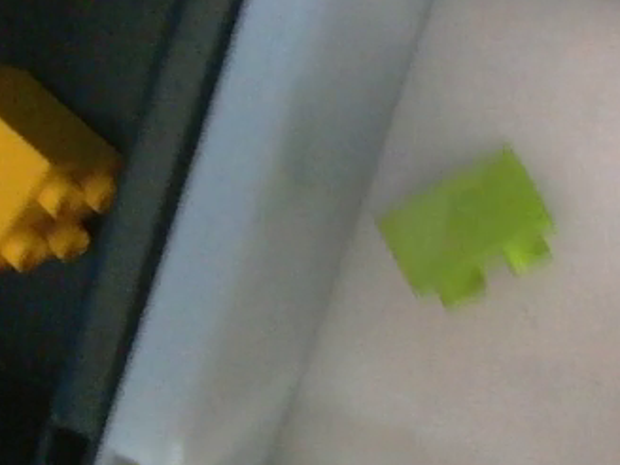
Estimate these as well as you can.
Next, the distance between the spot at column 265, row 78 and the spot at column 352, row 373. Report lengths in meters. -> 0.099 m
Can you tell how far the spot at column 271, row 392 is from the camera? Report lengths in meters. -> 0.164 m
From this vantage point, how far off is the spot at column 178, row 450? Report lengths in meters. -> 0.116 m
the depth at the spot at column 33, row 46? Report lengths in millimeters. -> 207 mm
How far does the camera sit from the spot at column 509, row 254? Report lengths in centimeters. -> 14.6 cm
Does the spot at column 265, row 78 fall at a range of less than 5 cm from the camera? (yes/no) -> no
